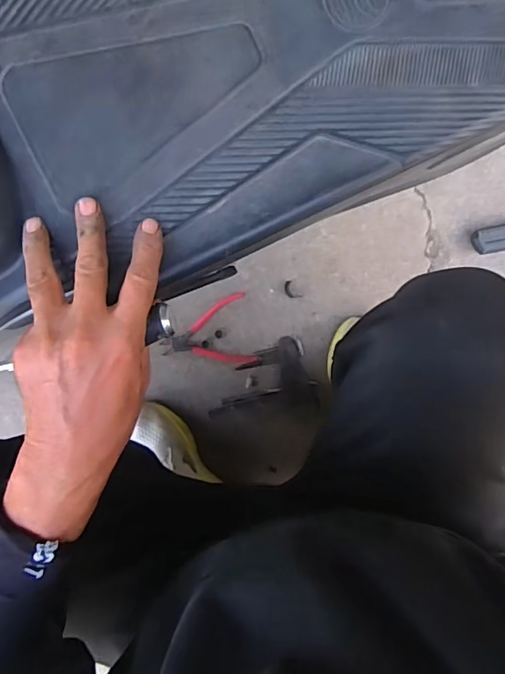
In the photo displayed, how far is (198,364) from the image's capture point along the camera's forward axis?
75.1 cm

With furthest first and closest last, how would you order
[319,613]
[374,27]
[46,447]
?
1. [374,27]
2. [46,447]
3. [319,613]

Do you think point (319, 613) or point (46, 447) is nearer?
point (319, 613)

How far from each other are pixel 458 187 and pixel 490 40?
1.378 ft

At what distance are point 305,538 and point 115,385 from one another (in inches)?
6.15

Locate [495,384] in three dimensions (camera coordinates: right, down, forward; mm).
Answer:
(174, 33, 364)

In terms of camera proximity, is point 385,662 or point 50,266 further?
point 50,266

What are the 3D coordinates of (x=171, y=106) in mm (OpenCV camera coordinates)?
(-57, -160, 334)

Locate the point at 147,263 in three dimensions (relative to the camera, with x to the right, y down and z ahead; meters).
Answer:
(-0.069, -0.048, 0.314)

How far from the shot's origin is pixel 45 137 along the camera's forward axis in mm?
323

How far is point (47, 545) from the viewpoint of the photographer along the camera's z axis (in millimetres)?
305

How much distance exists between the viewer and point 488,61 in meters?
0.347

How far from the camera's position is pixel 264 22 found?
33.2 centimetres

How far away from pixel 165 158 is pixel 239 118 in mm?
59

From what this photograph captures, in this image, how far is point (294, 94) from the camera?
34.1 centimetres

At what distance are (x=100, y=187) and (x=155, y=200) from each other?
0.127 ft

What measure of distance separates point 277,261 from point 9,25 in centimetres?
46.8

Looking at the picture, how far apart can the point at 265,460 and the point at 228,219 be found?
489 mm

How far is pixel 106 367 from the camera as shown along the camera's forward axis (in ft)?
0.971

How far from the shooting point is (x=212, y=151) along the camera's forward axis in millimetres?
339

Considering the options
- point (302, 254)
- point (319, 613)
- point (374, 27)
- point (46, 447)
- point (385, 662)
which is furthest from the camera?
point (302, 254)

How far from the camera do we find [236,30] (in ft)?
1.086
